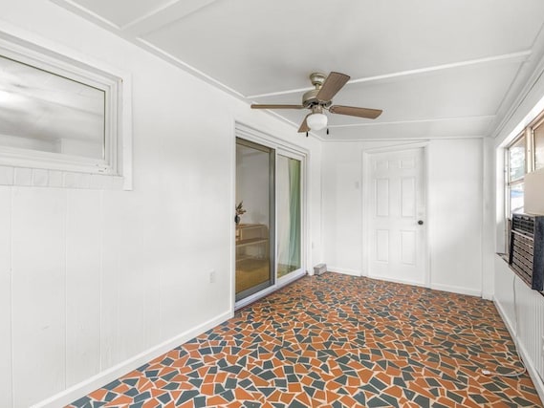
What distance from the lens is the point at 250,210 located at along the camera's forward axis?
3538 mm

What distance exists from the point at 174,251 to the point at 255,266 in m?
1.53

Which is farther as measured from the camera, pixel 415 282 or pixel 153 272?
pixel 415 282

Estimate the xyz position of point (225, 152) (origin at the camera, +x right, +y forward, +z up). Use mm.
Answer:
(-479, 2898, 526)

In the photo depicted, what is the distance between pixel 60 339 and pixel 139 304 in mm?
503

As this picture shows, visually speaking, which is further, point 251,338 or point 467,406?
point 251,338

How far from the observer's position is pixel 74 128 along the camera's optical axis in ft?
5.86

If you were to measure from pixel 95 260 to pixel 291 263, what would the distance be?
309cm

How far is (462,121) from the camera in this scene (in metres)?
3.44

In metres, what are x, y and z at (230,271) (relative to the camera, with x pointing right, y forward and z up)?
(-0.44, 3.01, -0.72)

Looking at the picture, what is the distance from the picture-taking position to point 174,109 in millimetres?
2356

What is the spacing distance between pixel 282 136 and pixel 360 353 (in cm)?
269

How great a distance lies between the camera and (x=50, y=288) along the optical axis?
1.62 meters

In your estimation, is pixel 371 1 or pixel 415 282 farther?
pixel 415 282

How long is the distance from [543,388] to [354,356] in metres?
1.16

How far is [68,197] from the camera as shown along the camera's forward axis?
1.69 metres

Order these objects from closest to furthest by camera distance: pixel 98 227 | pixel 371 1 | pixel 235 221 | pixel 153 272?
1. pixel 371 1
2. pixel 98 227
3. pixel 153 272
4. pixel 235 221

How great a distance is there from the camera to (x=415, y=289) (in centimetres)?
416

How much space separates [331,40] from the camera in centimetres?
190

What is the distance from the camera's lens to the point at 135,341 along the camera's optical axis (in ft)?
6.78

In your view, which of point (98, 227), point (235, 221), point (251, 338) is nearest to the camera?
point (98, 227)

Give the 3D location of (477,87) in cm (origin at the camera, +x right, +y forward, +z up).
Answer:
(180, 254, 102)

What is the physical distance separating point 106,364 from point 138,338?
0.79 ft
